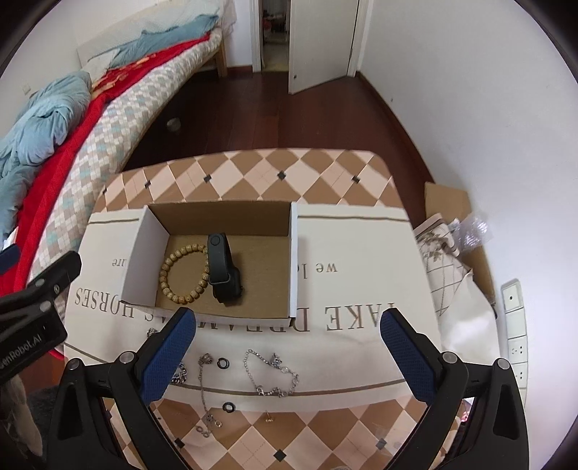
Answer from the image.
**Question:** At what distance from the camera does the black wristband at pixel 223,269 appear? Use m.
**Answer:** It's 0.217m away.

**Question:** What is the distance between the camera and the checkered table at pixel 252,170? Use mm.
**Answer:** Roughly 344mm from the viewpoint.

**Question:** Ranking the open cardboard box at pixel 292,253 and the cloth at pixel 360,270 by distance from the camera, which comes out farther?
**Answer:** The cloth, I'd say.

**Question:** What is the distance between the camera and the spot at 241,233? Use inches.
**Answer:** The camera is 11.3in from the spot at 241,233.

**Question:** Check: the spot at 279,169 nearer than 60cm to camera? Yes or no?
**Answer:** yes

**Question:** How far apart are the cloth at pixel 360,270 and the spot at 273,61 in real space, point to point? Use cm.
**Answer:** Best guess: 239.7cm.

